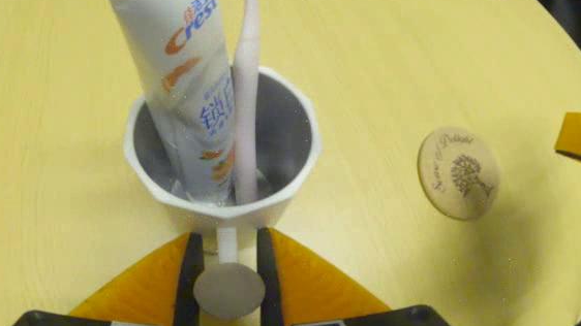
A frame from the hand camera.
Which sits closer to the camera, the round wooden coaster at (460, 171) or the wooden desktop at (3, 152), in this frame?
the wooden desktop

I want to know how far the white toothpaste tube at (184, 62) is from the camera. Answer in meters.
0.091 meters

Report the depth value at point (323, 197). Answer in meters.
0.282 meters

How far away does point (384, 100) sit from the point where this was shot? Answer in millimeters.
334 millimeters

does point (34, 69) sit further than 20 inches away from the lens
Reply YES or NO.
NO

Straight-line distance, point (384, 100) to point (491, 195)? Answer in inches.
6.9 inches

